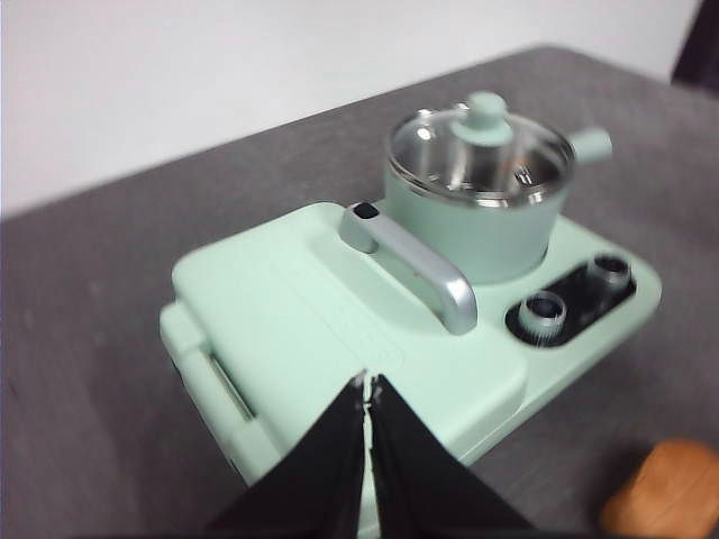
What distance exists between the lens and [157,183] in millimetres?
671

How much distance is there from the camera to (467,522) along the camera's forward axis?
6.8 centimetres

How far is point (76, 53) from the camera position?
0.582m

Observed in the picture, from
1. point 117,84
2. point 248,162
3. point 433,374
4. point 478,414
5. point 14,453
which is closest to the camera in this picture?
point 478,414

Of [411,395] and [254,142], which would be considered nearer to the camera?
[411,395]

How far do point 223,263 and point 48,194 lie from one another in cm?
37.1

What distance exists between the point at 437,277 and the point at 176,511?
0.795 feet

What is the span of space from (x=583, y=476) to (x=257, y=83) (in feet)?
2.085

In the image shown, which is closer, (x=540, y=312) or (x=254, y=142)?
(x=540, y=312)

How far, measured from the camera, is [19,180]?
2.017ft

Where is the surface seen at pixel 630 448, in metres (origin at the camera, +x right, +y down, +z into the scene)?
(0.197, 0.134, 0.385)

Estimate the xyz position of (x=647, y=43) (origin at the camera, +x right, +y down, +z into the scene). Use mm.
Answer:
(708, -575, 1297)

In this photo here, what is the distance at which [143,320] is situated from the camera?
0.491m

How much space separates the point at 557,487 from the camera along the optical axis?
364 mm

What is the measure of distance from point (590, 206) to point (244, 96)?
1.608ft

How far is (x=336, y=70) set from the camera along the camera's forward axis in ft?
2.620

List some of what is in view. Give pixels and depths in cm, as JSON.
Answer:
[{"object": "flat griddle cover", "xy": [305, 326], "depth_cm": 36.6}]

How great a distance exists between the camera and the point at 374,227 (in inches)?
15.20
